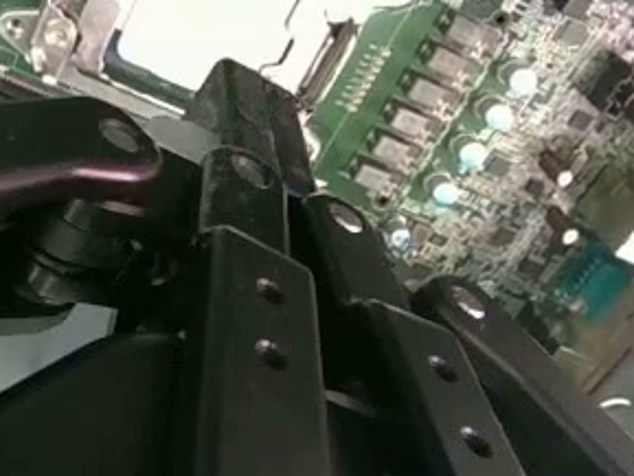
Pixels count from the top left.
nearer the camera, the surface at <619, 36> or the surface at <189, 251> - the surface at <189, 251>
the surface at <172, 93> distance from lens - 25.0 centimetres
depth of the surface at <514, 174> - 28.9 centimetres
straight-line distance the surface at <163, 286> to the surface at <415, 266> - 20.2 centimetres
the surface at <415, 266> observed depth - 30.3 centimetres
